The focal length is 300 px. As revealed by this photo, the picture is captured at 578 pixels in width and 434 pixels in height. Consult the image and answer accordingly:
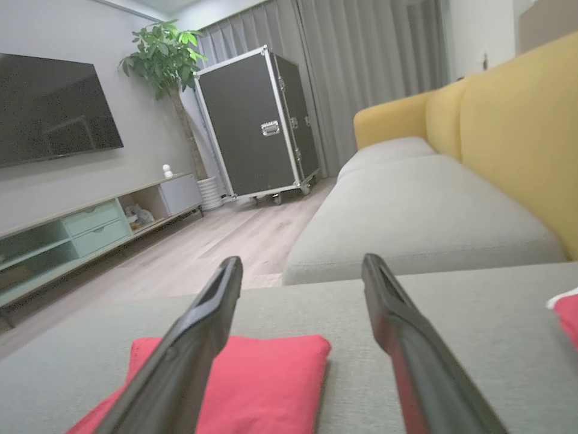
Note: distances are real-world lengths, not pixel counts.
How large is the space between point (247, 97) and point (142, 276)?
1679 millimetres

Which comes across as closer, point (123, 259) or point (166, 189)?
point (123, 259)

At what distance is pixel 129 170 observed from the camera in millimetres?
2844

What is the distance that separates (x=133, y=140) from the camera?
9.670 ft

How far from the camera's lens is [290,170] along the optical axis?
2.722 meters

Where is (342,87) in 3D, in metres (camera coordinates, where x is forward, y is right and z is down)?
(3.442, 0.601, -1.449)

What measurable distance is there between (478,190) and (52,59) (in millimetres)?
2938

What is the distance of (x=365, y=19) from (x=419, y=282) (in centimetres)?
357.2

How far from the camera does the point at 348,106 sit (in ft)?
11.400

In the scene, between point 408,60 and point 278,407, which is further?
point 408,60

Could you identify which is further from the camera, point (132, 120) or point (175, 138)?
point (175, 138)

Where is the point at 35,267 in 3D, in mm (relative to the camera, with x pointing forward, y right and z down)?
(1843, -1590, 318)

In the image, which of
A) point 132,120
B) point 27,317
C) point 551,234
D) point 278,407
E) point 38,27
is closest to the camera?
point 278,407

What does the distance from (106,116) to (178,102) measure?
0.908 m

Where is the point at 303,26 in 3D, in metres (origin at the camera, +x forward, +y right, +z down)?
(3.392, 0.164, -2.079)

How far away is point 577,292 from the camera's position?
0.772ft

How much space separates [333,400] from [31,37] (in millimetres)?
3119

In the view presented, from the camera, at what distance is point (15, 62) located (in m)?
2.040

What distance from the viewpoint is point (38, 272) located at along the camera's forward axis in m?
1.853

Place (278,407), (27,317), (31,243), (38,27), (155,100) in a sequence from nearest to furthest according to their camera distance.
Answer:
(278,407), (27,317), (31,243), (38,27), (155,100)

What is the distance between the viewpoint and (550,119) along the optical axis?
22.20 inches

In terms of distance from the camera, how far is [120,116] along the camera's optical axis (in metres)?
2.855

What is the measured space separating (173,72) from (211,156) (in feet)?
3.386
